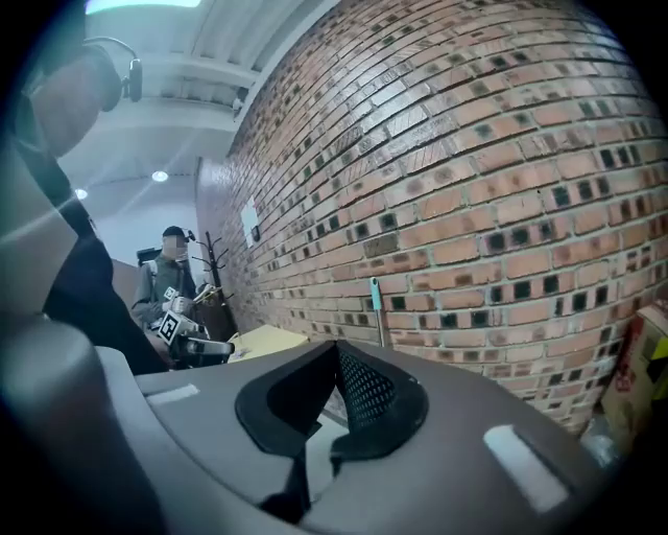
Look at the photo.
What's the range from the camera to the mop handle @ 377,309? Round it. 0.47 m.
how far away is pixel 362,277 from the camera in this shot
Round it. 0.52 m.
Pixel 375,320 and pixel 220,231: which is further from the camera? Pixel 220,231.
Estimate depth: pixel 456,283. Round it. 0.33 m.
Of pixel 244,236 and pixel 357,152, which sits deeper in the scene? Pixel 244,236.
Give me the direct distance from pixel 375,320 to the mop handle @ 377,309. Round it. 0.07 m.
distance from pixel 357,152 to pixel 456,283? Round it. 0.47 m.
